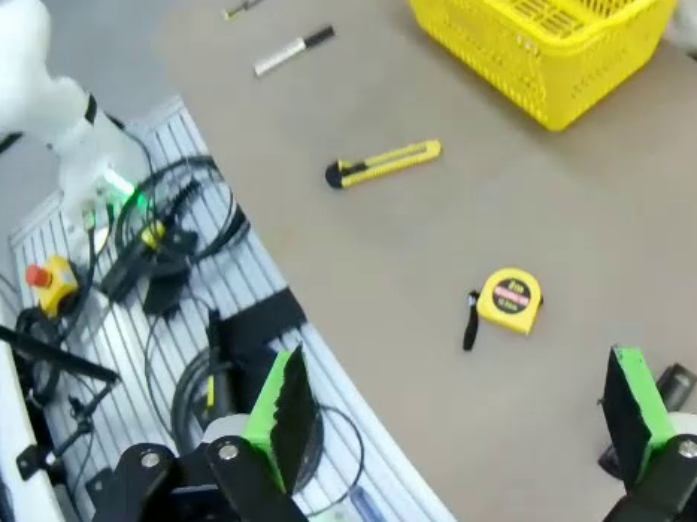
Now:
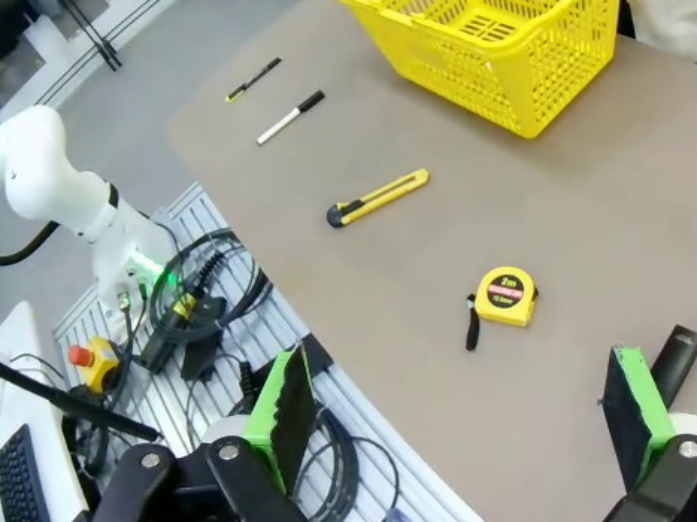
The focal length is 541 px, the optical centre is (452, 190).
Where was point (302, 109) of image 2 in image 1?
[308, 43]
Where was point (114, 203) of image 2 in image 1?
[90, 118]
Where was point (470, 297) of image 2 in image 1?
[473, 294]
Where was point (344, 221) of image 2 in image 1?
[344, 183]
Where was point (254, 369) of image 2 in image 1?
[223, 317]
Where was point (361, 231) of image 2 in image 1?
[363, 198]
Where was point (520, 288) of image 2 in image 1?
[527, 295]
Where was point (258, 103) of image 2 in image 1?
[260, 27]
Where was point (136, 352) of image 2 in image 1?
[97, 279]
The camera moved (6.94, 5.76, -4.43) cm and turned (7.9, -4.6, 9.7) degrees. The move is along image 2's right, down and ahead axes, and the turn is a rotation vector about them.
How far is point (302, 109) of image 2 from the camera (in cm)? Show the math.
Match in image 1: (308, 43)
Lens distortion: too large to triangulate
Depth by eye ≈ 86.6 cm
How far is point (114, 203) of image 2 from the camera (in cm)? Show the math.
Match in image 1: (90, 118)
Lens distortion: too large to triangulate
Depth by eye ≈ 83.2 cm
